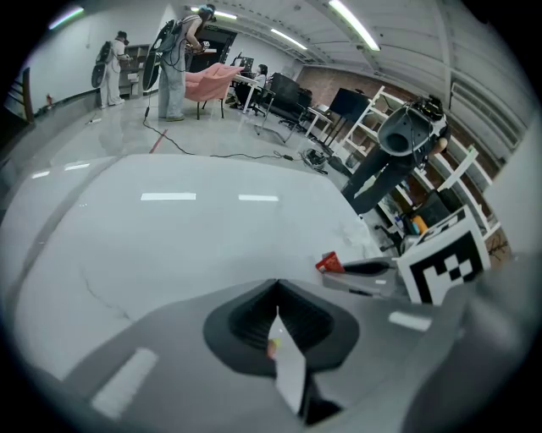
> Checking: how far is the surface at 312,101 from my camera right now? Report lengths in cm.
342.1cm
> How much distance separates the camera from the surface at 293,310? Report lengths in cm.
8.1cm
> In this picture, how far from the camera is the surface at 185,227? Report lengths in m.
0.145m
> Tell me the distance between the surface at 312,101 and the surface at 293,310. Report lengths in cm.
539.0cm
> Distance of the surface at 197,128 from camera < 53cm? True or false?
false
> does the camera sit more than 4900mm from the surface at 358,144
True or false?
false
